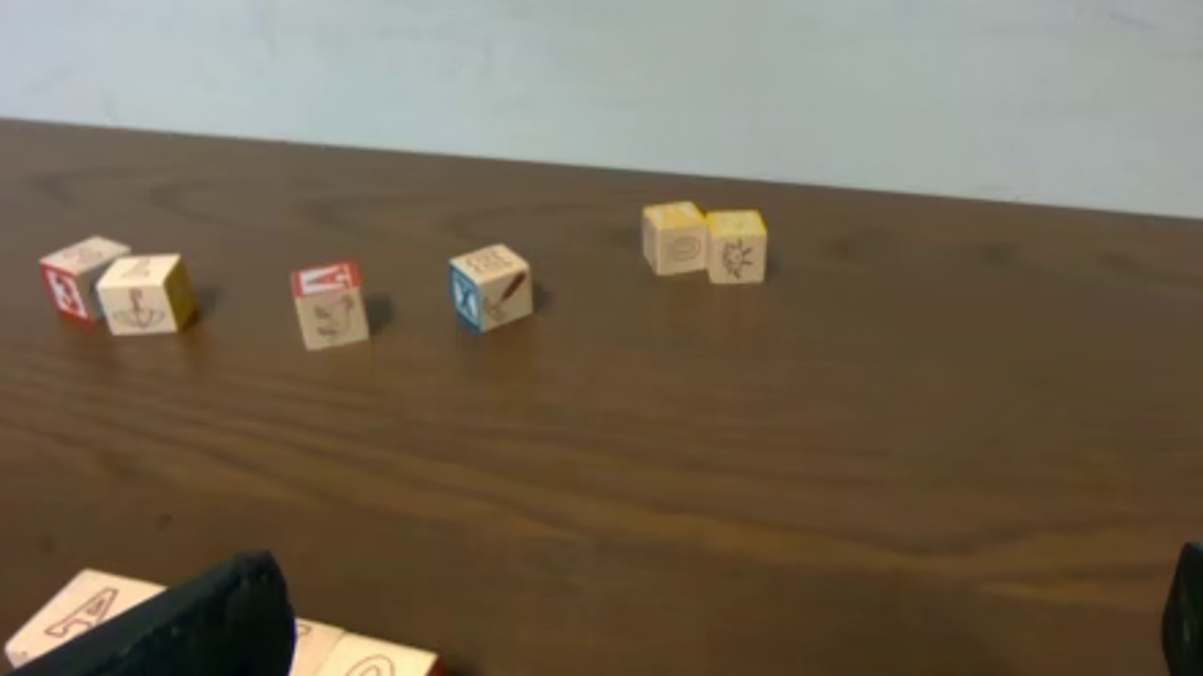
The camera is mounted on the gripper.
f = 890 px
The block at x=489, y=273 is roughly 4 centimeters across.
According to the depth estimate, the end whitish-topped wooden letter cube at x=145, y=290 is 42 centimeters from the camera.
